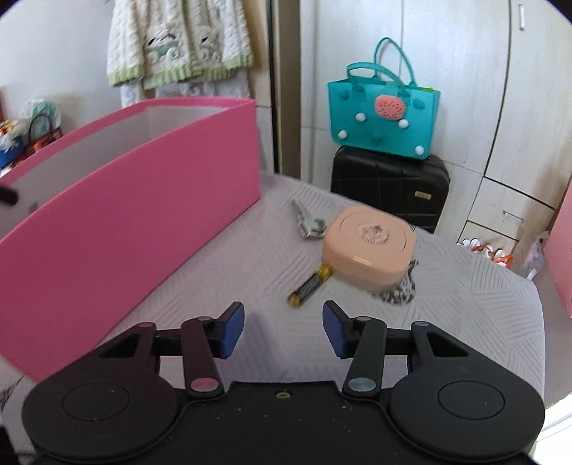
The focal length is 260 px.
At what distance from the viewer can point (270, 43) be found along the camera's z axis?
2.019 ft

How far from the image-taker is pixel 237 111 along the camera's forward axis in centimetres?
21.2

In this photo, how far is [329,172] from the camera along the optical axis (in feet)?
3.46

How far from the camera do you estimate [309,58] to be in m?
0.79

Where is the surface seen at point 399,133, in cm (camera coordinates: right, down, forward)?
(32.9, -32.0, 65.0)

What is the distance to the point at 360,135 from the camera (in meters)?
0.71

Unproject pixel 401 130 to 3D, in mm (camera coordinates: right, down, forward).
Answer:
(332, -328, 641)

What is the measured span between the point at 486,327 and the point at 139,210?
28.3cm

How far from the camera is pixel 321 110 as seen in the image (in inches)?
35.59

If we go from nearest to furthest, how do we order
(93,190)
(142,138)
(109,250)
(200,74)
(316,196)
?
(93,190) → (109,250) → (316,196) → (142,138) → (200,74)

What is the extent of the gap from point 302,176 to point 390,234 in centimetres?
97.3

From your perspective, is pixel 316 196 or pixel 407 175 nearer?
pixel 316 196

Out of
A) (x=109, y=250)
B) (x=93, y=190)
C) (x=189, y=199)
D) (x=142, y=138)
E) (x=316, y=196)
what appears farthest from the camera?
(x=142, y=138)

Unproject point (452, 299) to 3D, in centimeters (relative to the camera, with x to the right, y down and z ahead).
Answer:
(14.2, 4.4, 18.8)

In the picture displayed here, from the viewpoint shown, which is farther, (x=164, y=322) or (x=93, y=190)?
(x=164, y=322)

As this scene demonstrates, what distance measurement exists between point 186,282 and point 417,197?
698 millimetres

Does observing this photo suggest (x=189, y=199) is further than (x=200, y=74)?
No

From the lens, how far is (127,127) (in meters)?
0.30

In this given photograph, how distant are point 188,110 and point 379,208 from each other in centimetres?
64.6

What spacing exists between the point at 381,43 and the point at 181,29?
70.3 cm

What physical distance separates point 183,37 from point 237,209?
89.7cm

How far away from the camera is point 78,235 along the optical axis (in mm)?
128

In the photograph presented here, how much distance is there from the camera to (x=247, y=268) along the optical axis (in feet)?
0.73
